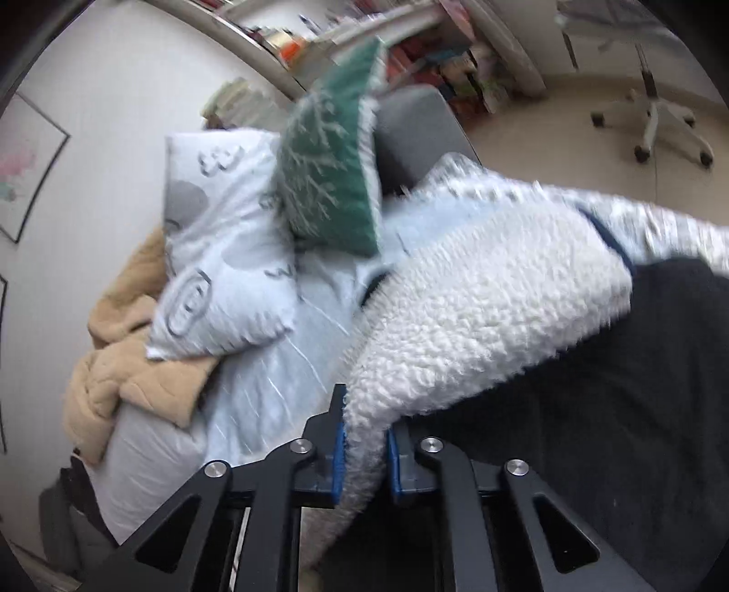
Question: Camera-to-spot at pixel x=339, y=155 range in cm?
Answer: 36.7cm

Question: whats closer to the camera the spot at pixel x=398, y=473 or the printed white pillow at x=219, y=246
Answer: The spot at pixel x=398, y=473

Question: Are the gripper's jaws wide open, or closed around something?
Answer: Closed around something

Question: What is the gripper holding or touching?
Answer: A fluffy white textile

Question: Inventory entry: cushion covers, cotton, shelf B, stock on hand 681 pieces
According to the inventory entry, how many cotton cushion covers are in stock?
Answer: 681 pieces

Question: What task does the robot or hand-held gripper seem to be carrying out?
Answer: Moving or tidying fabric on furniture

